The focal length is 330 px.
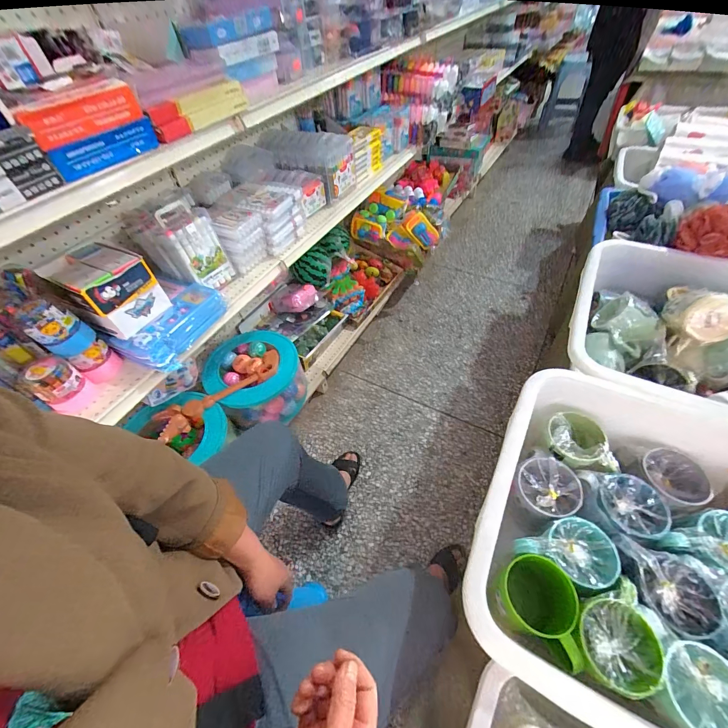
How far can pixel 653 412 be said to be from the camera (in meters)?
0.513

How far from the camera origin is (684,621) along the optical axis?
38.9cm

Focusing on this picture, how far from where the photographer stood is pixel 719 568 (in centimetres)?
40.8

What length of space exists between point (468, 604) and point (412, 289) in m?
1.519

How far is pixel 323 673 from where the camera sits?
0.299 m

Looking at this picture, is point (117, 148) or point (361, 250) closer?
point (117, 148)

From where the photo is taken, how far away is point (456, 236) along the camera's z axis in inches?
86.16

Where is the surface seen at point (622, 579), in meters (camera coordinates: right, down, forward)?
(0.316, 0.263, 0.404)

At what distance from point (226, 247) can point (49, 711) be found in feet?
2.625

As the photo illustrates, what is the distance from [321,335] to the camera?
1.260 m

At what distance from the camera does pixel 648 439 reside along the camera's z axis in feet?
1.727

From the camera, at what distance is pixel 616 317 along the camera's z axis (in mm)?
673

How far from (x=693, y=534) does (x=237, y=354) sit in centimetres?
109.7

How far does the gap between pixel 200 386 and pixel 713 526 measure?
1.165 metres

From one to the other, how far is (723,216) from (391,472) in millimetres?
1021

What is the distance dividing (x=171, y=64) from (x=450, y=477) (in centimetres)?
122.0

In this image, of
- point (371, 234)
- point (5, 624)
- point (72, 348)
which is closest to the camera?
point (5, 624)

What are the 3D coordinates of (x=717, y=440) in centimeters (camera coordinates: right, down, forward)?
(52.4, 11.4, 49.0)

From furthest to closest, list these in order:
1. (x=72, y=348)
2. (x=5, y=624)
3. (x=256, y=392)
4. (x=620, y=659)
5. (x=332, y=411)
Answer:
(x=332, y=411)
(x=256, y=392)
(x=72, y=348)
(x=620, y=659)
(x=5, y=624)

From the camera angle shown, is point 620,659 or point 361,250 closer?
point 620,659

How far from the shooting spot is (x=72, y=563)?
18.8 cm

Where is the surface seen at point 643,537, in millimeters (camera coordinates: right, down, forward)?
(376, 233, 445)
